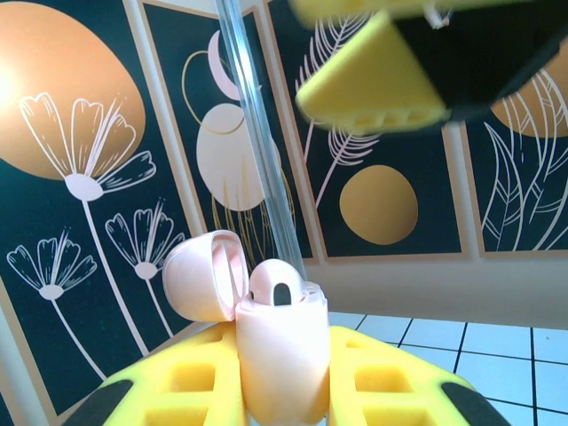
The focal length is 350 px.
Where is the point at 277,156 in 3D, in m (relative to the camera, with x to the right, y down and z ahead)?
(-0.012, -0.146, 0.880)

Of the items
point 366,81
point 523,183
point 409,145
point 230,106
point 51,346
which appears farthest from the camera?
point 230,106

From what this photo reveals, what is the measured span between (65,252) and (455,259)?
70.2 cm

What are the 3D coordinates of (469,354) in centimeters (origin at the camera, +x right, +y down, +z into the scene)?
(30.6, 22.8, 56.8)

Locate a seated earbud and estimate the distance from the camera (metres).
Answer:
(277, 289), 0.071 metres

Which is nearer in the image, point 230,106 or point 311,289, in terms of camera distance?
point 311,289

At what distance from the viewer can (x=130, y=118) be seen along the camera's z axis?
61.4 centimetres

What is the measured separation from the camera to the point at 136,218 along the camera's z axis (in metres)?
0.606

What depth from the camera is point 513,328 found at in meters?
0.604

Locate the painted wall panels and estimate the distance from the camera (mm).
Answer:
(80,133), 543 mm

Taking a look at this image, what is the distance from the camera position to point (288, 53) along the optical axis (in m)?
0.785

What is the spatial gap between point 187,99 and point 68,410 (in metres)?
0.574

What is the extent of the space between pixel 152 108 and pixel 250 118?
0.269m

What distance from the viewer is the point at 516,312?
0.671 meters

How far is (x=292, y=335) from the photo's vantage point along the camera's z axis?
65 millimetres

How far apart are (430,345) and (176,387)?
2.122 feet

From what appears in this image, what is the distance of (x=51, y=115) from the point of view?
512mm

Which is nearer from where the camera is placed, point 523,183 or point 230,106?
point 523,183

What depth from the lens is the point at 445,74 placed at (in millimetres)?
152
